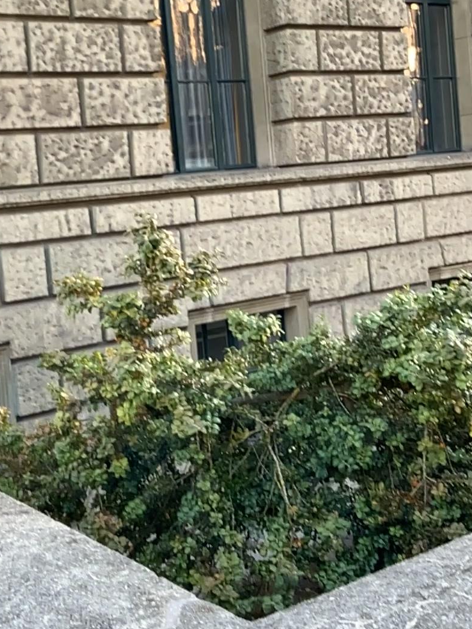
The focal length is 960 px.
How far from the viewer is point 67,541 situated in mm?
1713

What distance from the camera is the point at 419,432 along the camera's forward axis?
2.97m

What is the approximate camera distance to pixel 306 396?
11.2 ft

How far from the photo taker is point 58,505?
3.11 metres

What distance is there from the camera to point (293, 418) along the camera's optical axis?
316 cm

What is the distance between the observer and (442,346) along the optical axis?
2.65 m

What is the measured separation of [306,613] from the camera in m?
1.41

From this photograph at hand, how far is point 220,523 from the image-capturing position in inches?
117

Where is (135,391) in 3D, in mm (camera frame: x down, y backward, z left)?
(211, -2672, 278)

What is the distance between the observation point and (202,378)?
2801mm
